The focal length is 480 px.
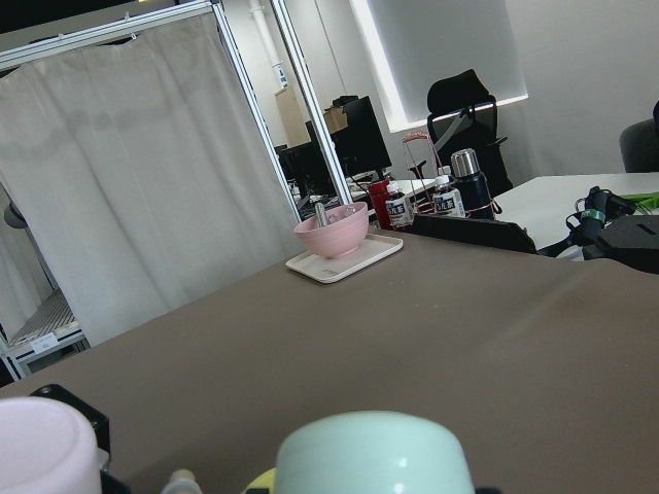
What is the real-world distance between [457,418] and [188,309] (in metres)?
0.902

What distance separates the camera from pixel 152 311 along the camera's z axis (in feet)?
5.957

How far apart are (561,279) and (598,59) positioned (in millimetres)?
2466

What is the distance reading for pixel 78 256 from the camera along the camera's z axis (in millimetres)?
1712

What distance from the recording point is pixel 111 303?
176.3 centimetres

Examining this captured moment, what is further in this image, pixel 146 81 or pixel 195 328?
pixel 146 81

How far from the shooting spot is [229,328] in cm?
98.2

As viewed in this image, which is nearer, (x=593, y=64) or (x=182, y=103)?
(x=182, y=103)

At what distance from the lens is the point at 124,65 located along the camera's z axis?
5.644ft

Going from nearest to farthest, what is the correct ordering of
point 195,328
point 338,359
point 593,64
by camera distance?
point 338,359, point 195,328, point 593,64

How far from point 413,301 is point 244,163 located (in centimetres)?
127.8

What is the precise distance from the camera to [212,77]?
1.831 m

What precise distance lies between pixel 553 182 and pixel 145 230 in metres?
1.439

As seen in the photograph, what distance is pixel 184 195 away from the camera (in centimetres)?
183.0

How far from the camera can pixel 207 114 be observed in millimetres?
1831

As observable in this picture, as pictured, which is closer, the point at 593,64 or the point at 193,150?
the point at 193,150

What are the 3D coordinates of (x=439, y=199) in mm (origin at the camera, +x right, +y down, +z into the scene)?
(254, -109, 1114)

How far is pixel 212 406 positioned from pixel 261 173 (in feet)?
4.428

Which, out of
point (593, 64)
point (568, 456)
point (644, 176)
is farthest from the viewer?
point (593, 64)

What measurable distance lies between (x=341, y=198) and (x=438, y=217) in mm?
419

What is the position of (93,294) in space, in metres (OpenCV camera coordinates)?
(-0.867, 0.180, 1.737)

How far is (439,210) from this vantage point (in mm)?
1123

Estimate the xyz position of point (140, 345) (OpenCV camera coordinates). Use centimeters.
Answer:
(-43.5, 22.8, 108.8)
